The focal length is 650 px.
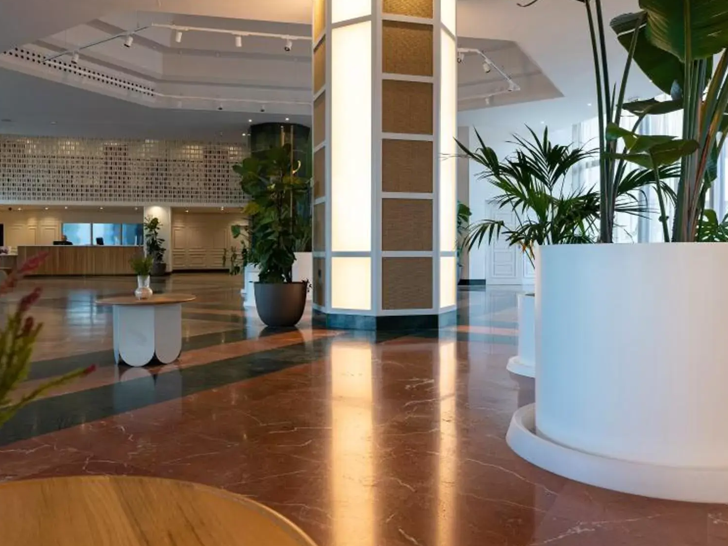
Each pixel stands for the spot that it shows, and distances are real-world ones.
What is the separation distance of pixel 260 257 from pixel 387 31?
2978 mm

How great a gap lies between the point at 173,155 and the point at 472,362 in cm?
1699

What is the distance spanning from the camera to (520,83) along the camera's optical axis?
13.1m

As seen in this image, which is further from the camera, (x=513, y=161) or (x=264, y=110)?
(x=264, y=110)

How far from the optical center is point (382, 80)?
6.72 m

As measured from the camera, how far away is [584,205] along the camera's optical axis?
144 inches

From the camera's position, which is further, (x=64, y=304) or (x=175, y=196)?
(x=175, y=196)

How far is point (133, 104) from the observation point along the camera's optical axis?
13263 mm

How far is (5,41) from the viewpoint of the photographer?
353 inches

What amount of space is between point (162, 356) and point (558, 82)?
32.4ft

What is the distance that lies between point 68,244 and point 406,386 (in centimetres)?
2048

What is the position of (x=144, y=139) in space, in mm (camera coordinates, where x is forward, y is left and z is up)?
(19361, 6696, 4048)

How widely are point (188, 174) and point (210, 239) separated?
176 inches

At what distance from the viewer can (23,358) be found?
2.39 feet

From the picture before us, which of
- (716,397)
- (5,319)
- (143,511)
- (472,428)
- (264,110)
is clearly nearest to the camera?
(5,319)

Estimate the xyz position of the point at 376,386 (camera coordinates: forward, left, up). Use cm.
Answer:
(428, -7, -74)

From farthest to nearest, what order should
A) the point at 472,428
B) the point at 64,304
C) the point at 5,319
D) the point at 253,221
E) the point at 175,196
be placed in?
the point at 175,196 → the point at 64,304 → the point at 253,221 → the point at 472,428 → the point at 5,319

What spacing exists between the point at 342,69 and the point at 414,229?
6.23 feet

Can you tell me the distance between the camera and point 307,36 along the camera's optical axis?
10.7 metres

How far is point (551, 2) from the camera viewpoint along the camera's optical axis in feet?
27.4

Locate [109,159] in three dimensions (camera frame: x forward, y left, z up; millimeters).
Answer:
(19546, 7858, 3508)

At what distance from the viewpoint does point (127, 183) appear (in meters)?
19.7

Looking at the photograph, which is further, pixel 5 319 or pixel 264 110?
pixel 264 110
